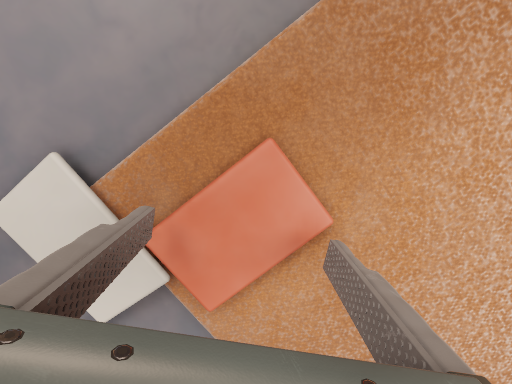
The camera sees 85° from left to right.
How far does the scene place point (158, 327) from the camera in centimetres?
27.4

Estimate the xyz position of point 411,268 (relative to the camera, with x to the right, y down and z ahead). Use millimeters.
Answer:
(143, 71, 256)

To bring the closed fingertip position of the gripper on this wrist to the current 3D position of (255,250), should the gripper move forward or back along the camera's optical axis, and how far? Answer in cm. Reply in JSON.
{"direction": "forward", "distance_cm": 3.3}

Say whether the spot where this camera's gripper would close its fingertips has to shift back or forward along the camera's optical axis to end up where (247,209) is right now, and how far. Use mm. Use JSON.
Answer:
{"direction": "forward", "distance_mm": 25}

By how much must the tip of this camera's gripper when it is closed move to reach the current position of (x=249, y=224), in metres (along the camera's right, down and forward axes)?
(0.005, -0.007, 0.028)

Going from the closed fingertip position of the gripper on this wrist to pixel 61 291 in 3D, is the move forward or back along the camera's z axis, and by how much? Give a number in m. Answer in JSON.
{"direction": "back", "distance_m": 0.107}

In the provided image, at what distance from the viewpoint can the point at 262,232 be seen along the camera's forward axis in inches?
9.26

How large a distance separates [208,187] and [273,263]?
87 mm

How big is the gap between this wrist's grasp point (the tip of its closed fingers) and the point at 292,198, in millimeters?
56

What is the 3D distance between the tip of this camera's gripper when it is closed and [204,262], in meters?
0.06

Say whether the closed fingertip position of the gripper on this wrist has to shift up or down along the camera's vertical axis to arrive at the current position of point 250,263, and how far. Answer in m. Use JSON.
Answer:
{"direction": "down", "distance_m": 0.028}

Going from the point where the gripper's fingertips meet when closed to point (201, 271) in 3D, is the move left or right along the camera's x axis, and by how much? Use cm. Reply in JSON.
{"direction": "left", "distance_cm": 3.7}

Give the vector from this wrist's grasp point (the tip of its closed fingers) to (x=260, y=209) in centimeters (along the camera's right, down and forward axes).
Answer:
(1.4, -2.0, 2.6)

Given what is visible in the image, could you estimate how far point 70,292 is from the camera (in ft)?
0.34

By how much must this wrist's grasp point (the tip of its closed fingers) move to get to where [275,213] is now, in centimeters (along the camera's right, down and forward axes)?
(2.7, -1.7, 2.7)

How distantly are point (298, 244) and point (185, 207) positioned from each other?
0.10 metres

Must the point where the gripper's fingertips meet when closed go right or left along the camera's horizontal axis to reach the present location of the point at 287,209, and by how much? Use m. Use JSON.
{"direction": "right", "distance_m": 0.037}

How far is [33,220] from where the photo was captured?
0.765 feet

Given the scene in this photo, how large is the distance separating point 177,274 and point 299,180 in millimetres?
132

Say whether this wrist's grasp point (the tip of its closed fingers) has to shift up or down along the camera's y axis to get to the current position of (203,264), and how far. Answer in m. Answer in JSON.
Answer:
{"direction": "down", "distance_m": 0.028}
